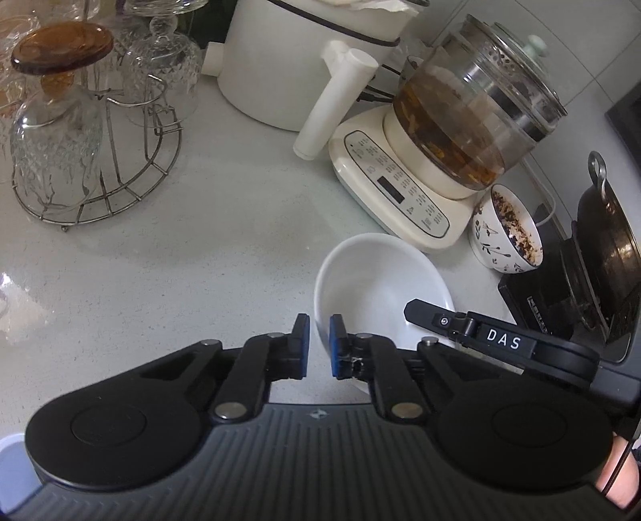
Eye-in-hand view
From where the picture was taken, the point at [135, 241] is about 0.19 m away.
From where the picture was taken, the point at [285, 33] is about 0.20 m away.
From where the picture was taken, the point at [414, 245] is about 0.27 m away.
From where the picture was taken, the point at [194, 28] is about 0.26 m away.
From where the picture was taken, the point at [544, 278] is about 0.41 m away.
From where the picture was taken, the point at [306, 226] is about 0.26 m away.
